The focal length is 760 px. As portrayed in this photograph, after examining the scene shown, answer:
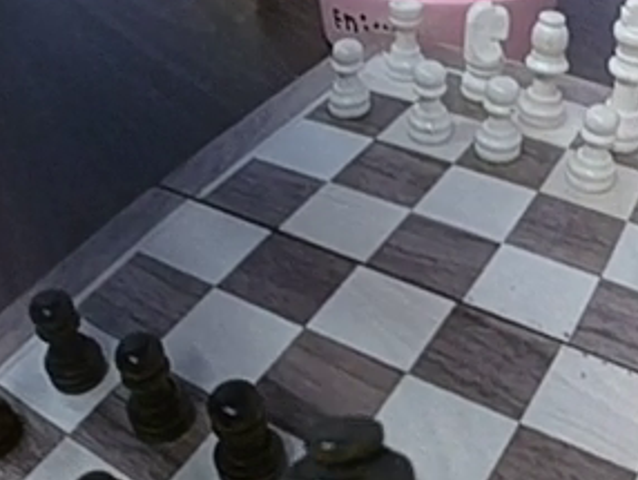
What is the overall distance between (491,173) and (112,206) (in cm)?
14.4

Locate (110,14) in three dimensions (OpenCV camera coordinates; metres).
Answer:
(-0.128, -0.138, 0.441)

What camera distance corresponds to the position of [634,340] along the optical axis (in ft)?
0.604

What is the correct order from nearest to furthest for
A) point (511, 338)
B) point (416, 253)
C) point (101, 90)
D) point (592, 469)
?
point (592, 469), point (511, 338), point (416, 253), point (101, 90)

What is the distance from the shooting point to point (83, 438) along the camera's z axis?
0.572 feet

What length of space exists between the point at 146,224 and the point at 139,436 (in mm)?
82

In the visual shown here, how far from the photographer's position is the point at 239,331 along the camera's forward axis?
0.198 meters

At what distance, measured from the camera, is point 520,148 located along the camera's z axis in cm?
25.6

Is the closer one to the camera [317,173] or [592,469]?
[592,469]

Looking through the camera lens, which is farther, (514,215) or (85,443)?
(514,215)

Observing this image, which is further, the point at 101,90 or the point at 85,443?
the point at 101,90

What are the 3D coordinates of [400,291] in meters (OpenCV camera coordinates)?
(0.022, 0.014, 0.205)

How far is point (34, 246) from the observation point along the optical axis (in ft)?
0.893

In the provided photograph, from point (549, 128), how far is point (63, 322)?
0.591 feet

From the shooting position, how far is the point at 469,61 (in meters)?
0.275

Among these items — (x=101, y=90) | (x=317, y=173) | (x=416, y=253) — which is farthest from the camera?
(x=101, y=90)

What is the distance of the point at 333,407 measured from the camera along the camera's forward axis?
177 millimetres

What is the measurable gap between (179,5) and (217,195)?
0.790 ft

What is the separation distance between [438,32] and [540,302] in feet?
0.567

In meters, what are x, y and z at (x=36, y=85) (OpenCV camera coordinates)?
(-0.149, -0.082, 0.377)

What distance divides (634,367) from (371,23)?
21.7 centimetres

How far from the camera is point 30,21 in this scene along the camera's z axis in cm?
45.2

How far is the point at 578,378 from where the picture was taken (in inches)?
6.97
